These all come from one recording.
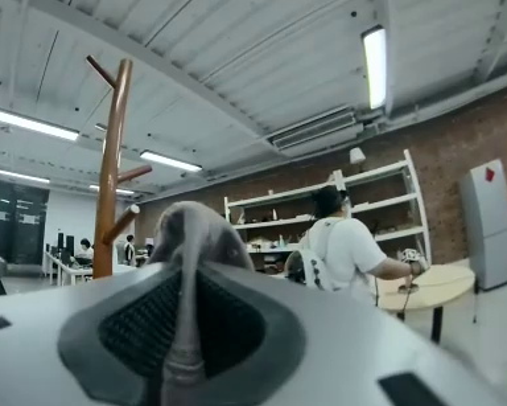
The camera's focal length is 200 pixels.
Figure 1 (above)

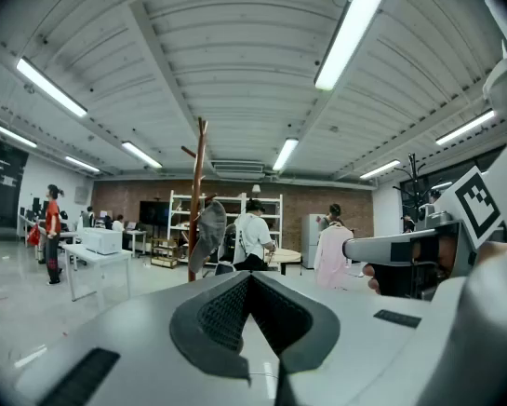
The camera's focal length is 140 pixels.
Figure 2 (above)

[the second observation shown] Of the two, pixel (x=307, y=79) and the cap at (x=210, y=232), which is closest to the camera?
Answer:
The cap at (x=210, y=232).
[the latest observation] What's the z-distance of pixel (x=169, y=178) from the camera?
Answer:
About 3.842 m.
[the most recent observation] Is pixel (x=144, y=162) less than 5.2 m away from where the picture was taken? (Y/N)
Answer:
Y.
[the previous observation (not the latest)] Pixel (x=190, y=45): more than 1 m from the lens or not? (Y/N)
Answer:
Y.
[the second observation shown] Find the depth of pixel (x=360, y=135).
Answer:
About 2.137 m.
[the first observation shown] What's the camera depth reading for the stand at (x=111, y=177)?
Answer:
About 0.278 m.
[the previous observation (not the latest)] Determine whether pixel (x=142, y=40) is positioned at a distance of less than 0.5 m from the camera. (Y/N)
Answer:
N.
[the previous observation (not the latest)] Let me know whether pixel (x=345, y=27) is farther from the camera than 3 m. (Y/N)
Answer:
N.
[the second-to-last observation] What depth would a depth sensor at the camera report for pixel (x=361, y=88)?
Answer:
About 2.332 m.
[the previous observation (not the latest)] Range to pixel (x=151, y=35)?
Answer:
About 1.082 m.
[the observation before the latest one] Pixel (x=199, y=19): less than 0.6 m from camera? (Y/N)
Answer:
N.
